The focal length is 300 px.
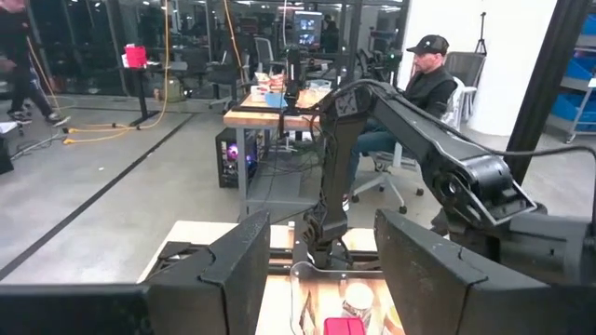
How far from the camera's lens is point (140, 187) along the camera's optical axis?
9.126ft

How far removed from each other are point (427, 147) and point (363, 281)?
0.416 metres

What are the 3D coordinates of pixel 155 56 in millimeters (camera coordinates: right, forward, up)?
(-2066, 4269, 1630)

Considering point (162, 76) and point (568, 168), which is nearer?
point (568, 168)

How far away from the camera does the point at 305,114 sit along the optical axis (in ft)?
6.115

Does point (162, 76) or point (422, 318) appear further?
point (162, 76)

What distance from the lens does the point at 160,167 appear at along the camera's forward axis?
10.428ft

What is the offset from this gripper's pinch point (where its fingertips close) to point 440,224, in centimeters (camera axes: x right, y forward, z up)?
(15.8, 25.1, -4.6)

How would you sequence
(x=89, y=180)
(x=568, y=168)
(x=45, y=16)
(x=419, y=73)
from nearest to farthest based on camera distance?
1. (x=419, y=73)
2. (x=89, y=180)
3. (x=568, y=168)
4. (x=45, y=16)

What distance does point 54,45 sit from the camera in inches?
172.38

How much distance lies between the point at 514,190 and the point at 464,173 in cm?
6.2

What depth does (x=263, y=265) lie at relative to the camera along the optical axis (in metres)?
0.088

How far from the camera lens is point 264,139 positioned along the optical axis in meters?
3.023

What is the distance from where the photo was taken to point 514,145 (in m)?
0.555

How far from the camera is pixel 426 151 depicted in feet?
1.164

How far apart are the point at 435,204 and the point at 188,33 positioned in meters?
3.970

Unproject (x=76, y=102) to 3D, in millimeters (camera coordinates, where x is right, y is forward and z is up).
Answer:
(-3724, 4976, 1129)

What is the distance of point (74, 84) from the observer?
4.623 meters

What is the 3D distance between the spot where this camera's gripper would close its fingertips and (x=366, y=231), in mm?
778

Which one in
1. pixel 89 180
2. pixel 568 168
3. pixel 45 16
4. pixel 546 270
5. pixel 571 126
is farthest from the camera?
pixel 45 16

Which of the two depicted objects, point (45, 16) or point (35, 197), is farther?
point (45, 16)

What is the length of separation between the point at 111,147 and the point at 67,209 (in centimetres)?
137.1

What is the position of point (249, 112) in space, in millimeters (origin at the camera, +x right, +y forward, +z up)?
(-338, 2007, 388)

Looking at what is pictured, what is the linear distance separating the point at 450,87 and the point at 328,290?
168.9cm

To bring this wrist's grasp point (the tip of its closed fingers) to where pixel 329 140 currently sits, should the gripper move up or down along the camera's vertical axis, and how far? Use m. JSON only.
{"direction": "up", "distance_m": 0.073}

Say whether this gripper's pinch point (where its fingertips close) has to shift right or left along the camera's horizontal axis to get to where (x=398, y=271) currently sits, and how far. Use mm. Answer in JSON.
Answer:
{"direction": "right", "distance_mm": 18}

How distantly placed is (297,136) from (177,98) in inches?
105.24
